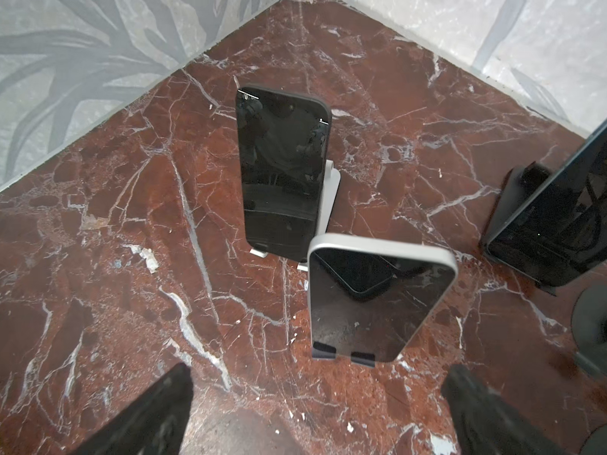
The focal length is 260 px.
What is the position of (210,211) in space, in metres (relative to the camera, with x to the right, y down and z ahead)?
(-0.112, -0.018, 0.318)

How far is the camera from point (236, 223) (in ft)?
1.010

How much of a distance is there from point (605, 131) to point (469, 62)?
0.963 feet

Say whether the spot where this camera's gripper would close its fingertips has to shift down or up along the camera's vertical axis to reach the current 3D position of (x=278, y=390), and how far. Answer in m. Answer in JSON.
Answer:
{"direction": "down", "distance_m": 0.092}

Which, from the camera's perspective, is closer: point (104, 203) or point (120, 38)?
point (104, 203)

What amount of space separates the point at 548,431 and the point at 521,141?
0.952 ft

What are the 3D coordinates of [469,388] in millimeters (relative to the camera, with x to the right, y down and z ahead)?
(51, 46, 76)

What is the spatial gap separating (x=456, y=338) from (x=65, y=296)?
0.417m

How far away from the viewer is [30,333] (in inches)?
11.25

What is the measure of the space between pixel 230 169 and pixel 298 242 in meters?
0.150

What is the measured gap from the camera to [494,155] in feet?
1.005

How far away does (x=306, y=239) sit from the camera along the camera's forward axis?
245mm

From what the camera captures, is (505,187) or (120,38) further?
(120,38)

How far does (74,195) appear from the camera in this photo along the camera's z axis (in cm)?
34.6

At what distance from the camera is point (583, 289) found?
0.244m

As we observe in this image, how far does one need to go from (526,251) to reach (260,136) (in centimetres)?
25.3

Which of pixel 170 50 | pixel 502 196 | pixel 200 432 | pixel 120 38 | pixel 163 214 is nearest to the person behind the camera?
pixel 200 432

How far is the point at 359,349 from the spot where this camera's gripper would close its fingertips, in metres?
0.127

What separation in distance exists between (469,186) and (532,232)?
0.094 m

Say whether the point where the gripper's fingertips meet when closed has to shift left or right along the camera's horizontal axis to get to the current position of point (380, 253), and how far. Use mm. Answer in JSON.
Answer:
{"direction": "right", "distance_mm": 32}

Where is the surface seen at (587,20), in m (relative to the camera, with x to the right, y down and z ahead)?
(0.315, -0.215, 0.272)

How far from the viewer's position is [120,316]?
28.2 centimetres

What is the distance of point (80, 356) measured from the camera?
0.271 m

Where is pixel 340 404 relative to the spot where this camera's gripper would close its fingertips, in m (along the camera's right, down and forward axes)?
(0.031, 0.100, 0.137)

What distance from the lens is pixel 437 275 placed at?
117mm

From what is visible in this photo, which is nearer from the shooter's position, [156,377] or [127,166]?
[156,377]

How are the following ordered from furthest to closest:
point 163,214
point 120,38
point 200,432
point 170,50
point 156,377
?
1. point 170,50
2. point 120,38
3. point 163,214
4. point 156,377
5. point 200,432
